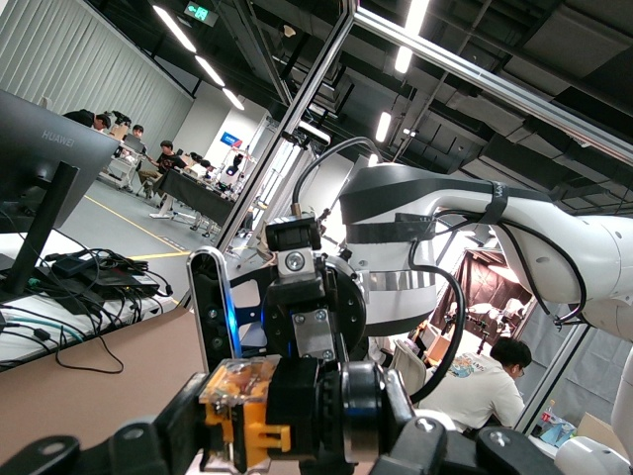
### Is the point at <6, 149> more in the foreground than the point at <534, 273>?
nope

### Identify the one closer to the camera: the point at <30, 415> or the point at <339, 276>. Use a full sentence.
Comparing the point at <30, 415> with the point at <339, 276>, the nearer to the camera is the point at <339, 276>.

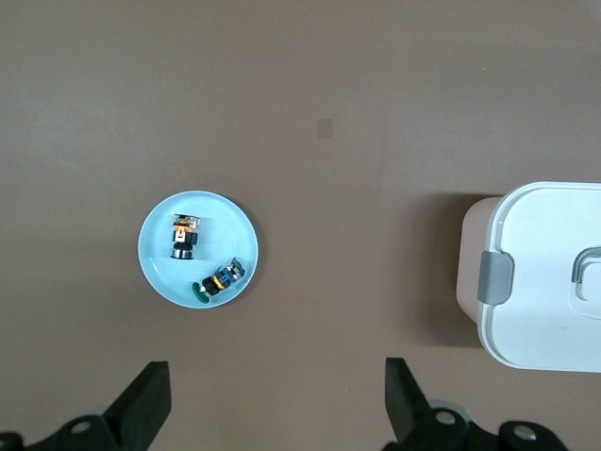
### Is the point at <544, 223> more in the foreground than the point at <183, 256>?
yep

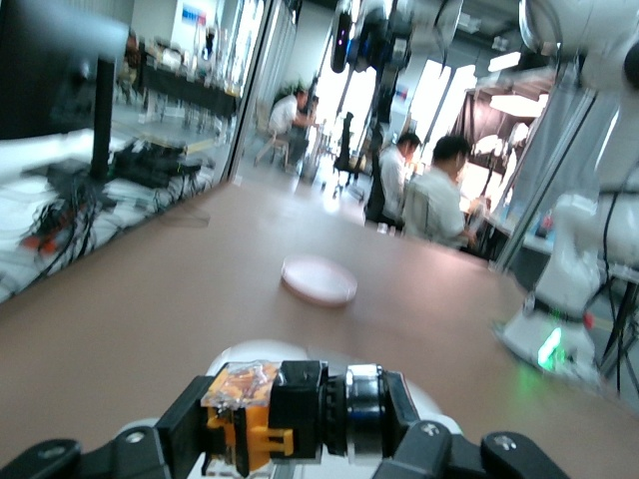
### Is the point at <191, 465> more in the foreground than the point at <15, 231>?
yep

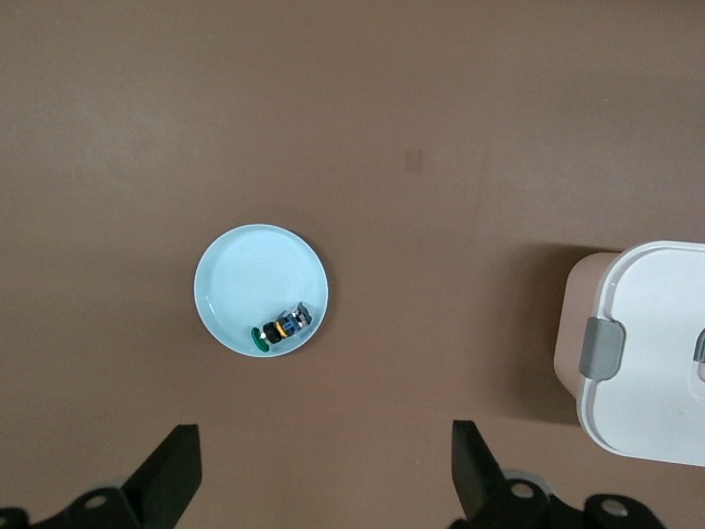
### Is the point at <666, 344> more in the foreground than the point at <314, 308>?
yep

